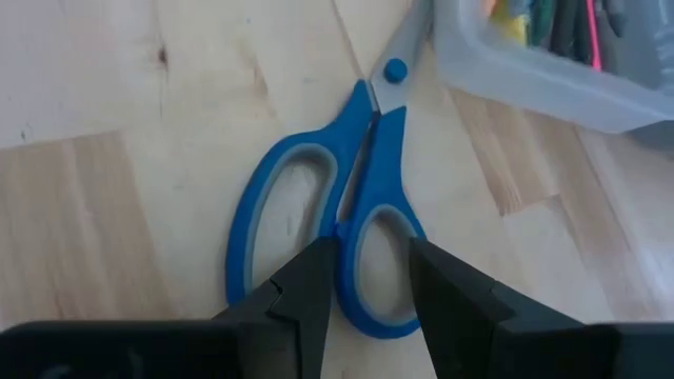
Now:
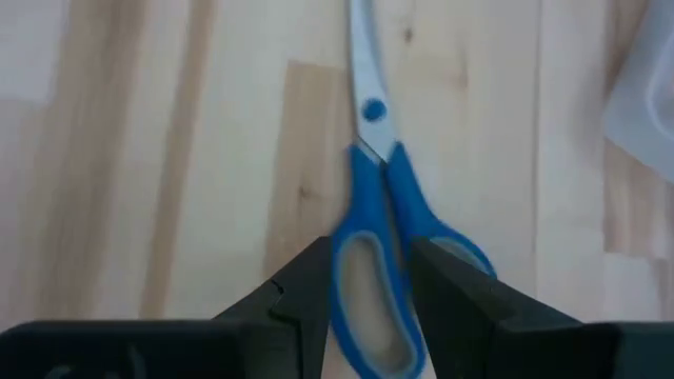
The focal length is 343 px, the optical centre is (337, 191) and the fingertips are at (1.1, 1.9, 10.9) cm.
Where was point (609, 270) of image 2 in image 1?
[513, 231]
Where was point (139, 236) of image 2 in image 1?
out of view
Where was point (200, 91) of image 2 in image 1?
out of view
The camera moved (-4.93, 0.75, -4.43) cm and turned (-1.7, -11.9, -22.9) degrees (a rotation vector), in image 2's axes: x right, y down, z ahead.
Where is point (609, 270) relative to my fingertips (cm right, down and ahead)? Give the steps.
In image 1: (513, 231)
Lens distortion: small
With the camera's turn undone = (513, 231) rotated by (1.7, 11.9, 22.9) degrees = (578, 315)
Disparity in y = 315 - 270 = 45 px
Pixels from centre = 315 - 191 = 124 px
Depth = (focal length · move down - pixels from centre · move ahead) / disparity = (343 · 0.75 - 124 · (-4.43)) / 45 = (257.25 - (-549.32)) / 45 = 806.57 / 45 = 17.9 cm
Right of the camera ≈ 14.4 cm
Down from the camera ≈ 4.2 cm
From the fingertips = (right, down, depth) - fingertips = (14.4, 4.2, 17.9) - (1.1, 1.9, 10.9) = (13.3, 2.3, 7.0) cm
Between the fingers? no
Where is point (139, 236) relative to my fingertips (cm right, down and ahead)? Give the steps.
In image 1: out of view, so can't triangulate
Depth ≈ 13.2 cm
Right of the camera = (x - centre x) · depth / focal length = (139 - 337) · 13.2 / 343 = -7.6 cm
Down from the camera = (y - centre y) · depth / focal length = (236 - 191) · 13.2 / 343 = 1.7 cm
From the fingertips = (right, down, depth) - fingertips = (-7.6, 1.7, 13.2) - (1.1, 1.9, 10.9) = (-8.7, -0.2, 2.3) cm
Between the fingers? no
